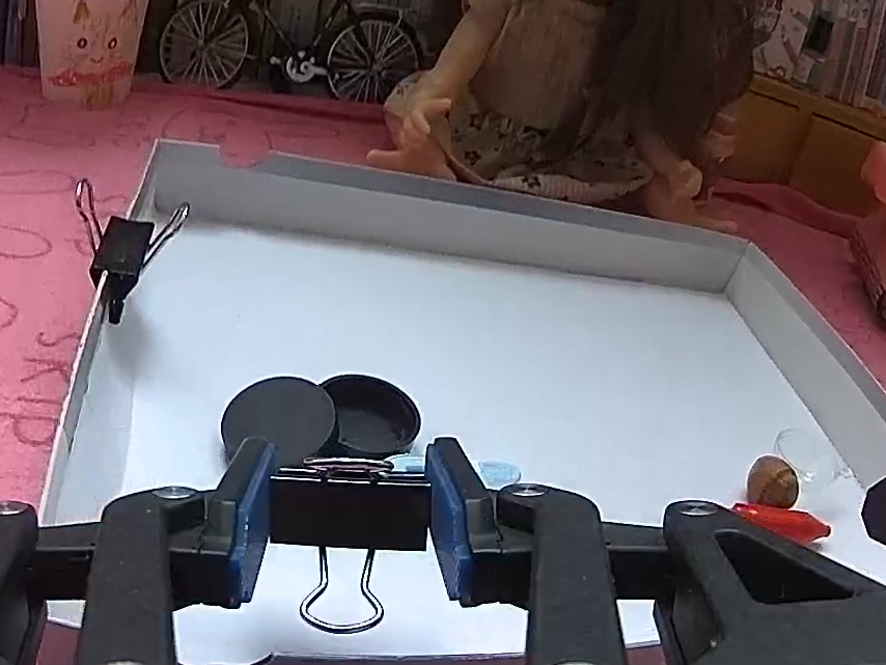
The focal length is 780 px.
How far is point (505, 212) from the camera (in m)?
0.345
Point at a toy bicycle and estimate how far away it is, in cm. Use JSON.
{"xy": [362, 50], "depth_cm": 48.2}
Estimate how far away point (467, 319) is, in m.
0.307
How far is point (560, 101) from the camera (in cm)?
41.8
